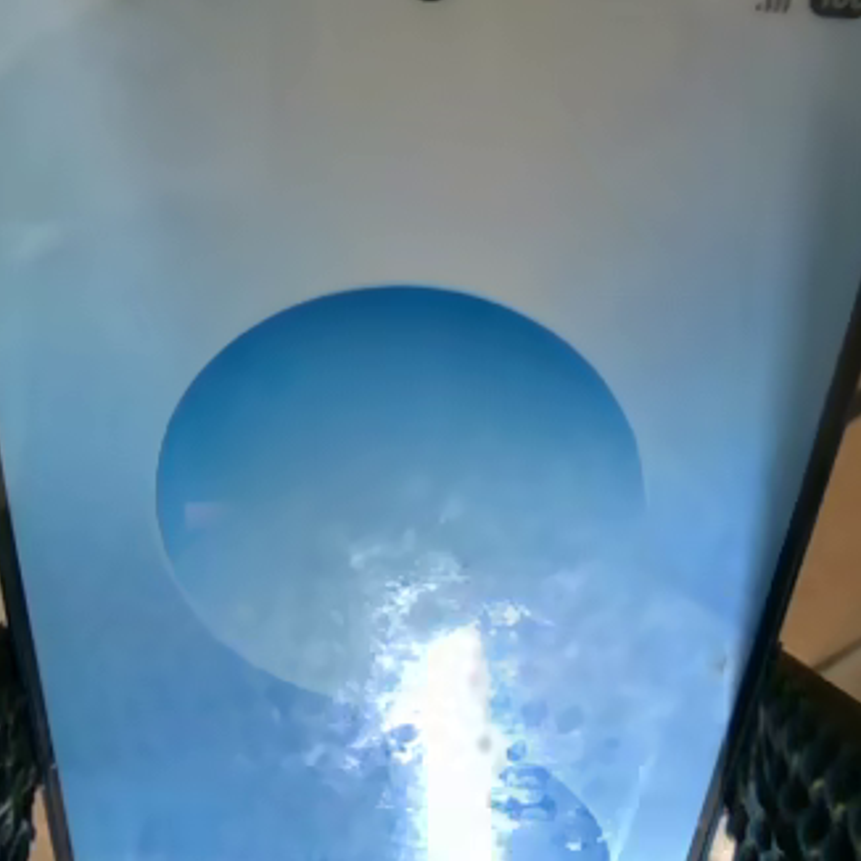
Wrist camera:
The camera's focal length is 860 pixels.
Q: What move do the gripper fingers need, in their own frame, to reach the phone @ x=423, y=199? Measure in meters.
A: 0.003 meters right, 0.057 meters up, 0.004 meters back.
